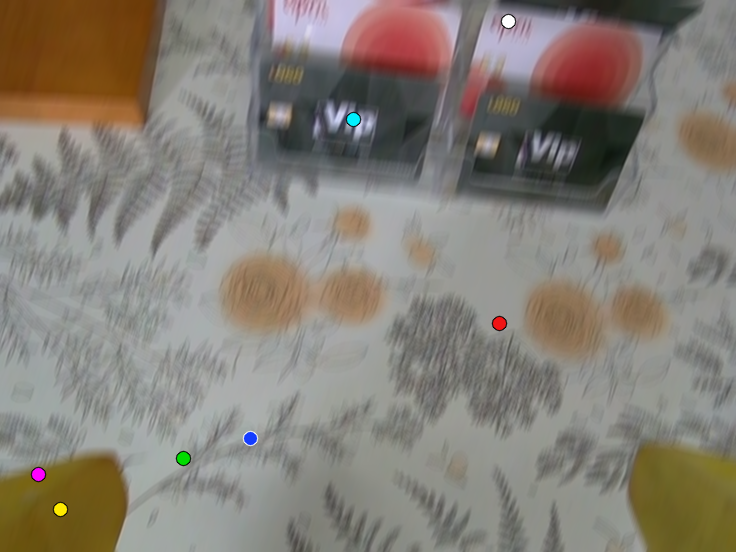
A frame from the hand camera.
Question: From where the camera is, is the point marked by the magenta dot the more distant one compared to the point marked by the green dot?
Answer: no

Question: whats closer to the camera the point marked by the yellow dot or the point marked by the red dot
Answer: the point marked by the yellow dot

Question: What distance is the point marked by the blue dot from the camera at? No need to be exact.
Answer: 21 cm

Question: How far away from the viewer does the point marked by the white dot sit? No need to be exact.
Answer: 24 cm

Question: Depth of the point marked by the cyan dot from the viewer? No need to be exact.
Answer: 25 cm

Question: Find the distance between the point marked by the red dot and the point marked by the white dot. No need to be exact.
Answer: 14 cm

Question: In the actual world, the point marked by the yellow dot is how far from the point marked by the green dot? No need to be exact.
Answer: 14 cm

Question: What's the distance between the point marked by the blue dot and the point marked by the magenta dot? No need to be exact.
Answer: 13 cm

